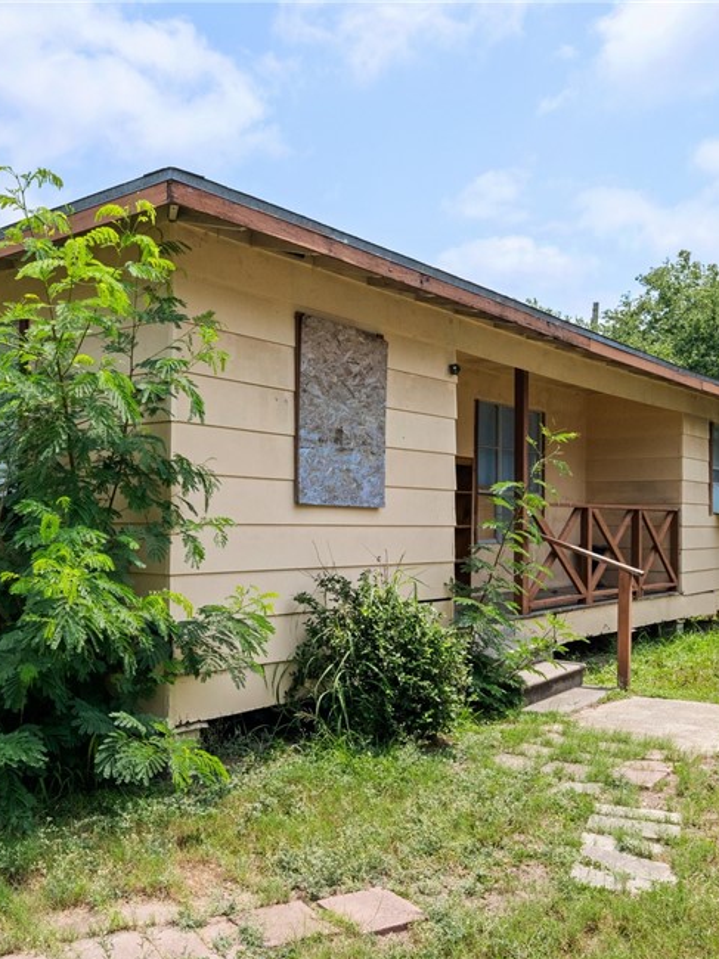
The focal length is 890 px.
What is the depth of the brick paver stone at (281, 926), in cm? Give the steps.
Opposite edges: (244, 918), (328, 930)
Real size ≈ 26.1 cm
Size in pixels = √((328 - 244)² + (930 - 918)²) = 85 px
Distance = focal length · real size / size in pixels = 890 · 26.1 / 85 = 273.3 cm
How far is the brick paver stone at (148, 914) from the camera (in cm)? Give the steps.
Opposite edges: (120, 916), (179, 912)
Real size ≈ 19.0 cm
Size in pixels = √((179 - 120)² + (916 - 912)²) = 59 px
Distance = focal length · real size / size in pixels = 890 · 19.0 / 59 = 286.6 cm
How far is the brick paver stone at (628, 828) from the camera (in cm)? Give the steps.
Opposite edges: (587, 822), (679, 834)
Real size ≈ 37.8 cm
Size in pixels = √((679 - 587)² + (834 - 822)²) = 93 px
Distance = focal length · real size / size in pixels = 890 · 37.8 / 93 = 361.7 cm
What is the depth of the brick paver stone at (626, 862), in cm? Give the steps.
Opposite edges: (582, 837), (674, 882)
Real size ≈ 37.6 cm
Size in pixels = √((674 - 582)² + (882 - 837)²) = 102 px
Distance = focal length · real size / size in pixels = 890 · 37.6 / 102 = 328.1 cm
